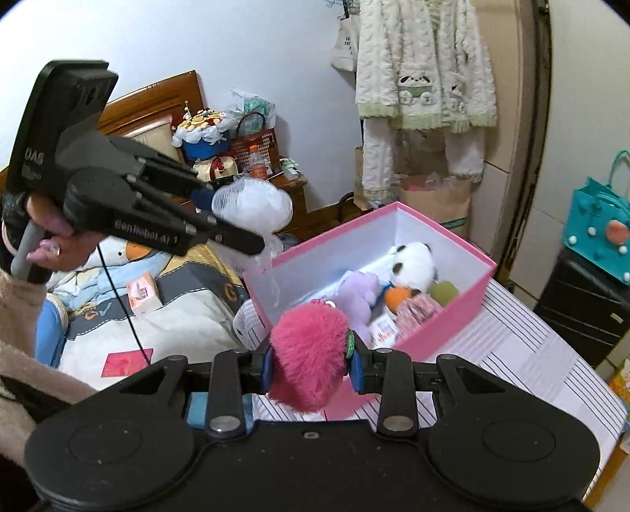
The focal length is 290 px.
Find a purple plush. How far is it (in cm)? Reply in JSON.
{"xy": [355, 297], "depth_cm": 39.3}
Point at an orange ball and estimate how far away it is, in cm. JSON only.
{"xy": [390, 297], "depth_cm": 42.9}
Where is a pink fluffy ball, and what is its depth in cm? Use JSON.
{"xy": [309, 336], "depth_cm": 11.6}
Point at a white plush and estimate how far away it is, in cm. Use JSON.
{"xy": [412, 265], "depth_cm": 42.2}
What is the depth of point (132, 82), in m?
0.916
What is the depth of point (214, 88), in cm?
109.6
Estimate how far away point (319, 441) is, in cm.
5.3
